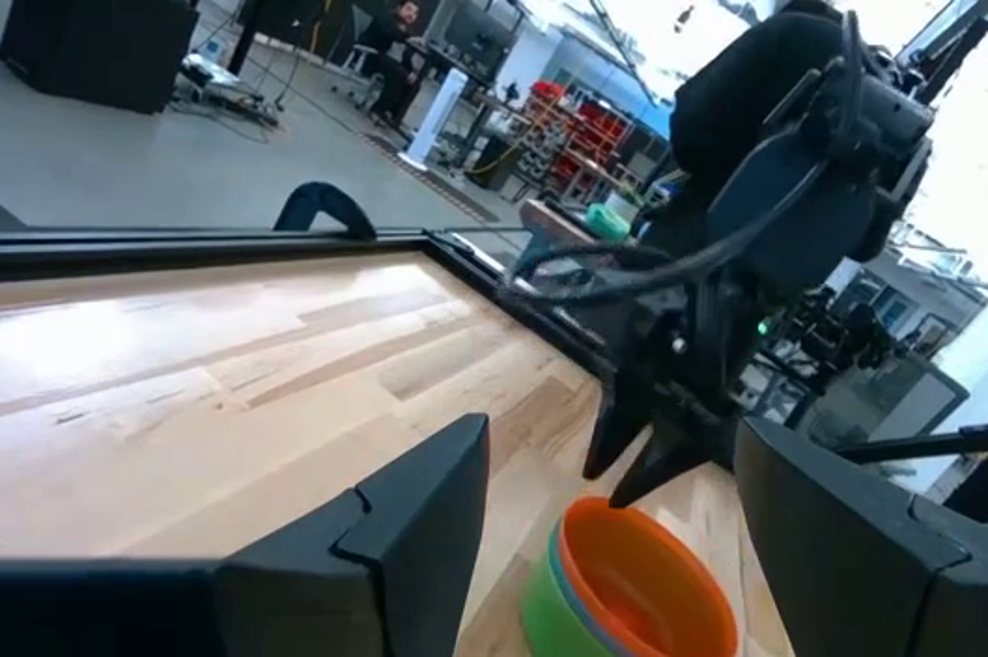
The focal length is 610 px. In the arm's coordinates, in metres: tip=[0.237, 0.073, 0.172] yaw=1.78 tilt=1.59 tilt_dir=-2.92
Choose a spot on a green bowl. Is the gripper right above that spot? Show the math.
Green bowl: at (550, 635)
Going straight down, the gripper lands: below the picture
Gap right in the picture ≈ 0.088 m
Gap up in the picture ≈ 0.158 m
Picture right, in the arm's axes = (cos(yaw), sin(yaw)) = (cos(1.78), sin(1.78)) = (-0.208, 0.978)
Picture up, in the arm's axes = (-sin(yaw), cos(yaw)) = (-0.978, -0.208)
Move = gap right × picture right + gap up × picture up = 0.088 × (-0.208, 0.978) + 0.158 × (-0.978, -0.208) = (-0.173, 0.053) m
Goal = tip + move = (0.237, 0.073) + (-0.173, 0.053) = (0.064, 0.126) m
Distance to move = √((-0.173)² + 0.053²) = 0.181 m
Lined up (within 0.02 m)? 0.181 ≥ 0.02, so no
